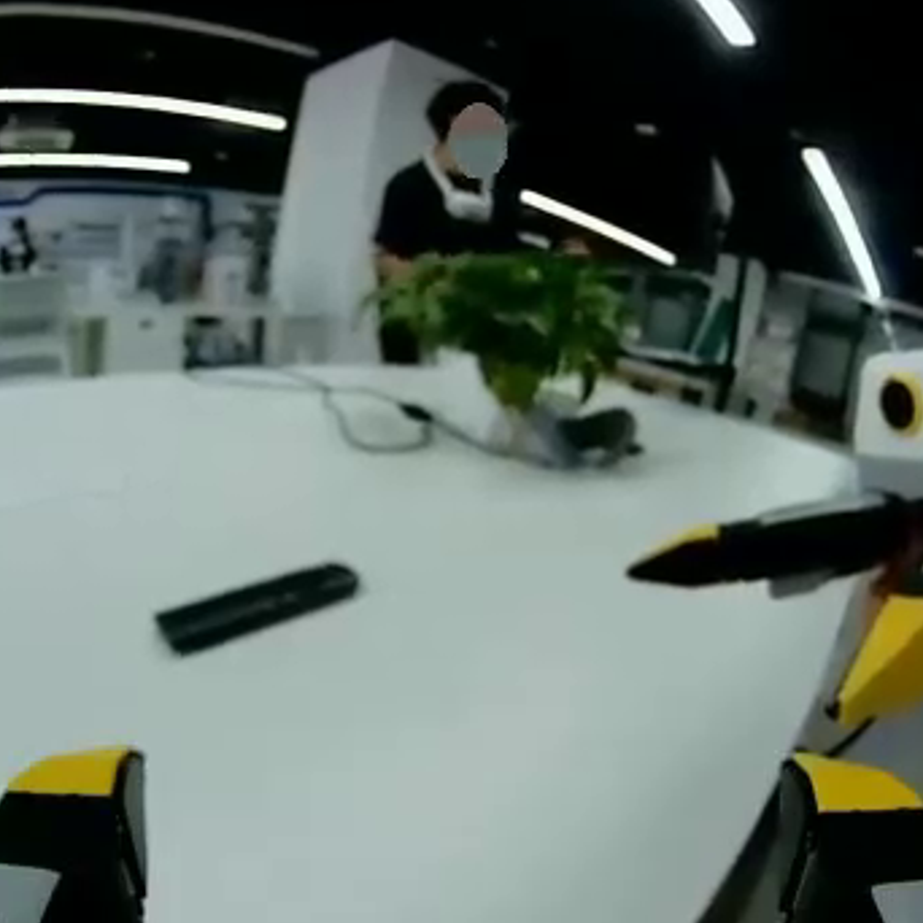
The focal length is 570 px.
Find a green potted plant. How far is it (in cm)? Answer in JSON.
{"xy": [538, 317], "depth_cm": 71.3}
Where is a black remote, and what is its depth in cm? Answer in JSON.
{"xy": [209, 622], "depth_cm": 32.3}
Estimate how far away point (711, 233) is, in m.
1.80
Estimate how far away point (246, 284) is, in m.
3.44
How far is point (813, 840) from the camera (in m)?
0.06
